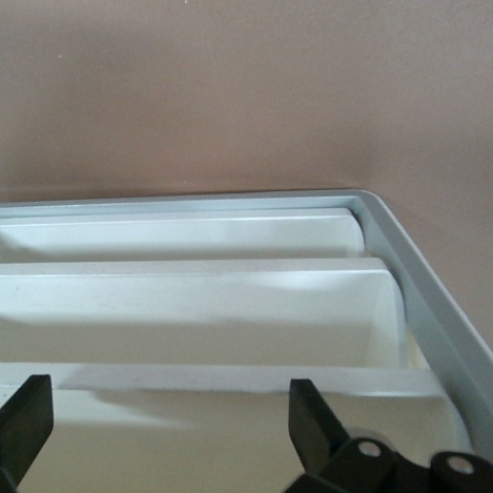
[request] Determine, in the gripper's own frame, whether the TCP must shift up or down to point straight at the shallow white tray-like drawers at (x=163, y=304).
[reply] up
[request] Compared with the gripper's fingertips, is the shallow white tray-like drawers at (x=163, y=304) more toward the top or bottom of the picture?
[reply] top
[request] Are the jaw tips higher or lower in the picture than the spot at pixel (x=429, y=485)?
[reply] higher
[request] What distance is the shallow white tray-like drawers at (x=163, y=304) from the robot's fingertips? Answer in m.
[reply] 0.060 meters
